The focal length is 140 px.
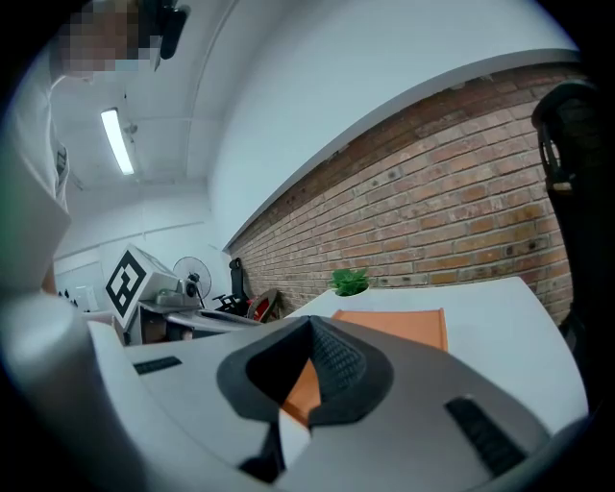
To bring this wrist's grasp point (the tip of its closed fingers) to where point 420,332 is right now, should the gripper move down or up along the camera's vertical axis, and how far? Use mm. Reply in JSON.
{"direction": "down", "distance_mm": 95}

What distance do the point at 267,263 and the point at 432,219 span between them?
1.478 m

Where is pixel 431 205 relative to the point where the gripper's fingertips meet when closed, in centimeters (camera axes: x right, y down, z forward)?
(49.1, -21.4, 35.7)

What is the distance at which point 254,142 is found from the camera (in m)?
1.029

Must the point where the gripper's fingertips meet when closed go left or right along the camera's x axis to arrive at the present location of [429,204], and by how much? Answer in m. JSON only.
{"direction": "right", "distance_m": 0.482}

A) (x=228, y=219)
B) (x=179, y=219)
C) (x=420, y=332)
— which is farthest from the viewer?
(x=179, y=219)

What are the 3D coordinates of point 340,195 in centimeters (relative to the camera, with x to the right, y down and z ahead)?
(16.9, -27.4, 75.6)

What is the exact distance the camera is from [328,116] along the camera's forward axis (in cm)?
54.1

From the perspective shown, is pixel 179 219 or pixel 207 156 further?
pixel 179 219

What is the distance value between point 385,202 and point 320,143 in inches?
16.25

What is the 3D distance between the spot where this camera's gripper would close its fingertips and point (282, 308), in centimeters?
164.9

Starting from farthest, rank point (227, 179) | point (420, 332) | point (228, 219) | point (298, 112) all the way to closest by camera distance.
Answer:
1. point (228, 219)
2. point (227, 179)
3. point (298, 112)
4. point (420, 332)

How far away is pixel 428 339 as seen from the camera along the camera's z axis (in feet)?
0.552

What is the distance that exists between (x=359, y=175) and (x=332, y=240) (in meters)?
0.398

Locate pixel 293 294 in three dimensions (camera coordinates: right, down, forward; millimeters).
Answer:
(-149, 455, 1312)

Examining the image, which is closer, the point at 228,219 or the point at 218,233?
the point at 228,219

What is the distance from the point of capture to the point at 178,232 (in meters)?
2.295

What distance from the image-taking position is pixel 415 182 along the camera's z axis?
487 millimetres

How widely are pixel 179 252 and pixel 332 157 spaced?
123.20 inches

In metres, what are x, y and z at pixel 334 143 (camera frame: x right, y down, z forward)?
(0.118, -0.476, 0.590)

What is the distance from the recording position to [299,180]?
890 millimetres

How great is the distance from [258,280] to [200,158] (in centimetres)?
253.3

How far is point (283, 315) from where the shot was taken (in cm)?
158.5

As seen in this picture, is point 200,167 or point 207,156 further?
point 200,167

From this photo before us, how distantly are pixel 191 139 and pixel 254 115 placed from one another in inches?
65.36

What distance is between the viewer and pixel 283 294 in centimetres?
144.5

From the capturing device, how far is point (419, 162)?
45.5cm
